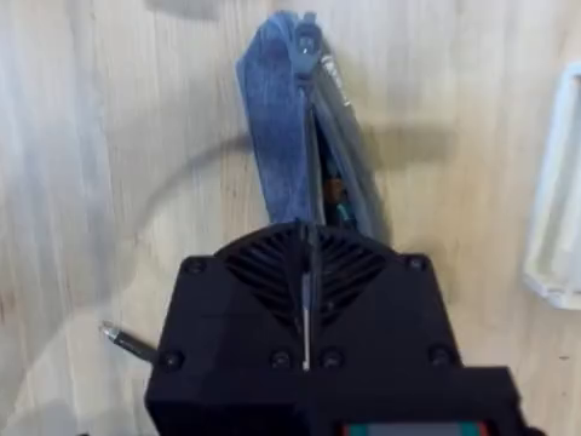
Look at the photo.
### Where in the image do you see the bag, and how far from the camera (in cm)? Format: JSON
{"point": [293, 132], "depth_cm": 28.7}

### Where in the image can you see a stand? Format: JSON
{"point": null}

